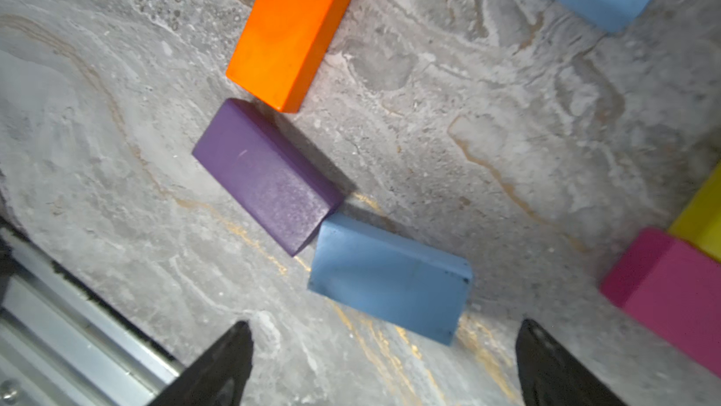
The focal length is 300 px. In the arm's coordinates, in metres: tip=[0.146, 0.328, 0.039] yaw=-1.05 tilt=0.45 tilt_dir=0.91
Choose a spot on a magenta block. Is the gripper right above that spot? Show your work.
Magenta block: at (718, 324)
Spot straight below the gripper: (397, 309)
Error right in the image ≈ 0.102 m
Error up in the image ≈ 0.006 m (as if seen from straight overhead; perspective puts the point's pixel below the landing spot)
Image right, in the arm's axes = (cos(yaw), sin(yaw)) = (cos(-1.05), sin(-1.05)) = (0.498, -0.867)
Image up, in the arm's axes = (-sin(yaw), cos(yaw)) = (0.867, 0.498)
Move = error right × image right + error up × image up = 0.102 × (0.498, -0.867) + 0.006 × (0.867, 0.498) = (0.056, -0.085) m
New position = tip + move = (0.146, 0.328) + (0.056, -0.085) = (0.202, 0.243) m
Distance to move = √(0.056² + (-0.085)²) = 0.102 m
Lined up (within 0.02 m)? 0.102 ≥ 0.02, so no
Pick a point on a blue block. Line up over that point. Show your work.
Blue block: at (390, 277)
Spot straight below the gripper: (397, 309)
Error right in the image ≈ -0.004 m
Error up in the image ≈ 0.011 m
Image right, in the arm's axes = (cos(yaw), sin(yaw)) = (cos(-1.05), sin(-1.05)) = (0.498, -0.867)
Image up, in the arm's axes = (-sin(yaw), cos(yaw)) = (0.867, 0.498)
Move = error right × image right + error up × image up = -0.004 × (0.498, -0.867) + 0.011 × (0.867, 0.498) = (0.008, 0.009) m
New position = tip + move = (0.146, 0.328) + (0.008, 0.009) = (0.154, 0.337) m
Distance to move = √(0.008² + 0.009²) = 0.012 m
Lined up to begin with (within 0.02 m)? 0.012 < 0.02, so yes
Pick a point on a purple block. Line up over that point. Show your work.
Purple block: at (266, 175)
Spot straight below the gripper: (397, 309)
Error right in the image ≈ -0.055 m
Error up in the image ≈ 0.047 m
Image right, in the arm's axes = (cos(yaw), sin(yaw)) = (cos(-1.05), sin(-1.05)) = (0.498, -0.867)
Image up, in the arm's axes = (-sin(yaw), cos(yaw)) = (0.867, 0.498)
Move = error right × image right + error up × image up = -0.055 × (0.498, -0.867) + 0.047 × (0.867, 0.498) = (0.013, 0.071) m
New position = tip + move = (0.146, 0.328) + (0.013, 0.071) = (0.159, 0.399) m
Distance to move = √(0.013² + 0.071²) = 0.072 m
Lined up to begin with (within 0.02 m)? 0.072 ≥ 0.02, so no
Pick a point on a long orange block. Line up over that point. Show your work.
Long orange block: at (304, 8)
Spot straight below the gripper: (397, 309)
Error right in the image ≈ -0.037 m
Error up in the image ≈ 0.106 m
Image right, in the arm's axes = (cos(yaw), sin(yaw)) = (cos(-1.05), sin(-1.05)) = (0.498, -0.867)
Image up, in the arm's axes = (-sin(yaw), cos(yaw)) = (0.867, 0.498)
Move = error right × image right + error up × image up = -0.037 × (0.498, -0.867) + 0.106 × (0.867, 0.498) = (0.073, 0.085) m
New position = tip + move = (0.146, 0.328) + (0.073, 0.085) = (0.219, 0.413) m
Distance to move = √(0.073² + 0.085²) = 0.112 m
Lined up to begin with (within 0.02 m)? 0.112 ≥ 0.02, so no
